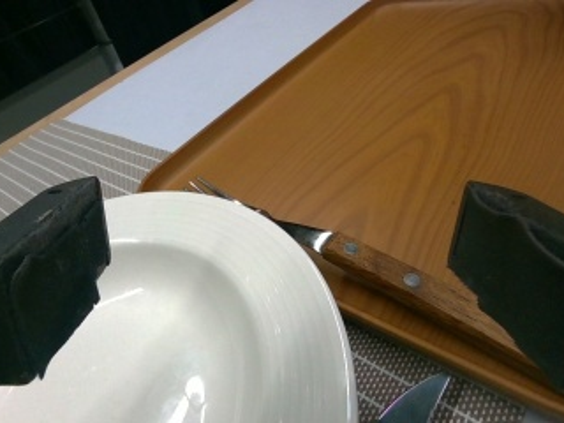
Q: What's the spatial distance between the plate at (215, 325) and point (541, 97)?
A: Roughly 23.9 cm
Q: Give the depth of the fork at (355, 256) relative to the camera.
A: Roughly 16.2 cm
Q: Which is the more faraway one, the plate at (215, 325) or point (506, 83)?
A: Point (506, 83)
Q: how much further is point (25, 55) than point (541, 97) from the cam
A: Roughly 127.3 cm
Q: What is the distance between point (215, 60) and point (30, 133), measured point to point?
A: Roughly 25.0 cm
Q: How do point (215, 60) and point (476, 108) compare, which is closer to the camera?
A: Point (476, 108)
